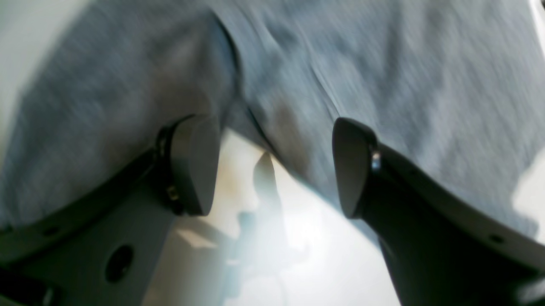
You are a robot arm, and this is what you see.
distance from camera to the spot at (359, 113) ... 20.0 centimetres.
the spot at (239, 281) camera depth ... 18.5 centimetres.
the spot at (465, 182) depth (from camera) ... 21.1 centimetres.
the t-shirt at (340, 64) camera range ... 20.1 centimetres.
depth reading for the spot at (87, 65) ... 18.1 centimetres.
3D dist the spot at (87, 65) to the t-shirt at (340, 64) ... 20.4 centimetres.
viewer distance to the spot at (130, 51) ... 18.3 centimetres.
